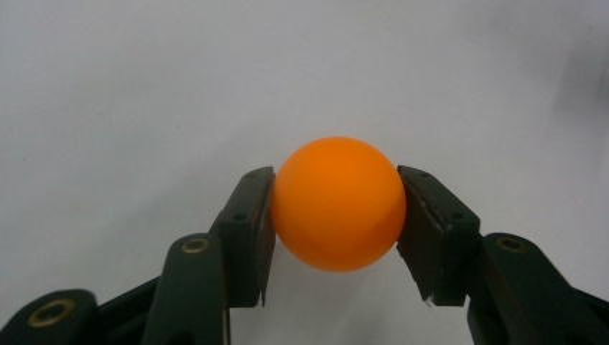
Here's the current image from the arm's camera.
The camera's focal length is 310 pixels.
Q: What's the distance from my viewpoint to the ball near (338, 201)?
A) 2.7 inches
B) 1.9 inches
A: A) 2.7 inches
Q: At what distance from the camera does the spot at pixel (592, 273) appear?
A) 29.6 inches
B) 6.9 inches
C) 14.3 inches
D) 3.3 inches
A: B) 6.9 inches
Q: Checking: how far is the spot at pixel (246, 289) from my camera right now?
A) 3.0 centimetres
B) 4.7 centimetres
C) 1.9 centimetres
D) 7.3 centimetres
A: D) 7.3 centimetres
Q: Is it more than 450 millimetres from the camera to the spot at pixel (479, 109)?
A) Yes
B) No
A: B) No
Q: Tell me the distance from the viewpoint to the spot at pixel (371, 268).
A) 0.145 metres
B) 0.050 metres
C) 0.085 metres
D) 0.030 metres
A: A) 0.145 metres
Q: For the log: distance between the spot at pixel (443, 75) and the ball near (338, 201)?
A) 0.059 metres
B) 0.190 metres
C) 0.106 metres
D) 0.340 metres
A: B) 0.190 metres
